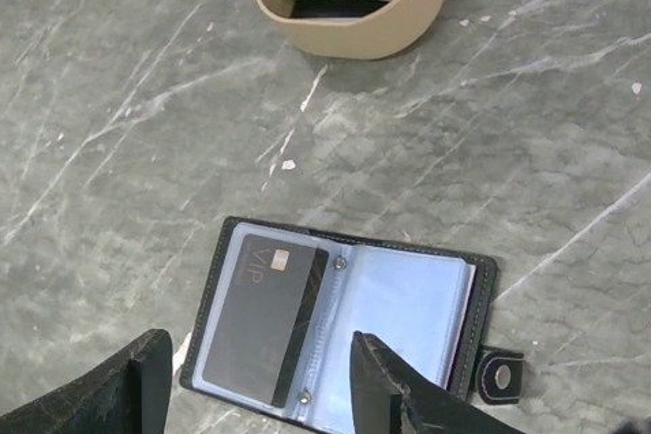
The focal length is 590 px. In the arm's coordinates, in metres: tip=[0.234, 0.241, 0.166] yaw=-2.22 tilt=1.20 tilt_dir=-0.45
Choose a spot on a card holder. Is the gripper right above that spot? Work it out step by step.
Card holder: pixel (406, 292)
Spot straight below the gripper: (423, 392)
Gap right in the image ≈ -0.003 m
Gap up in the image ≈ 0.047 m
Image right, in the arm's axes = (cos(yaw), sin(yaw)) = (cos(-2.22), sin(-2.22)) = (-0.605, -0.797)
Image up, in the arm's axes = (-sin(yaw), cos(yaw)) = (0.797, -0.605)
Move = gap right · image right + gap up · image up = -0.003 · (-0.605, -0.797) + 0.047 · (0.797, -0.605) = (0.039, -0.026) m
Target = tip + move = (0.234, 0.241) + (0.039, -0.026) = (0.273, 0.215) m
Distance to move = √(0.039² + (-0.026)²) = 0.047 m
Lined up (within 0.02 m)? 0.047 ≥ 0.02, so no
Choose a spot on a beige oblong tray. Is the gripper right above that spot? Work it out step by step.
Beige oblong tray: pixel (370, 37)
Spot straight below the gripper: (423, 392)
Gap right in the image ≈ -0.010 m
Gap up in the image ≈ 0.185 m
Image right, in the arm's axes = (cos(yaw), sin(yaw)) = (cos(-2.22), sin(-2.22)) = (-0.605, -0.797)
Image up, in the arm's axes = (-sin(yaw), cos(yaw)) = (0.797, -0.605)
Move = gap right · image right + gap up · image up = -0.010 · (-0.605, -0.797) + 0.185 · (0.797, -0.605) = (0.153, -0.104) m
Target = tip + move = (0.234, 0.241) + (0.153, -0.104) = (0.387, 0.137) m
Distance to move = √(0.153² + (-0.104)²) = 0.185 m
Lined up (within 0.02 m)? 0.185 ≥ 0.02, so no
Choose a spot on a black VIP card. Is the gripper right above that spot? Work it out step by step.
Black VIP card: pixel (269, 303)
Spot straight below the gripper: (423, 392)
Gap right in the image ≈ -0.077 m
Gap up in the image ≈ 0.049 m
Image right, in the arm's axes = (cos(yaw), sin(yaw)) = (cos(-2.22), sin(-2.22)) = (-0.605, -0.797)
Image up, in the arm's axes = (-sin(yaw), cos(yaw)) = (0.797, -0.605)
Move = gap right · image right + gap up · image up = -0.077 · (-0.605, -0.797) + 0.049 · (0.797, -0.605) = (0.086, 0.032) m
Target = tip + move = (0.234, 0.241) + (0.086, 0.032) = (0.320, 0.273) m
Distance to move = √(0.086² + 0.032²) = 0.092 m
Lined up (within 0.02 m)? 0.092 ≥ 0.02, so no
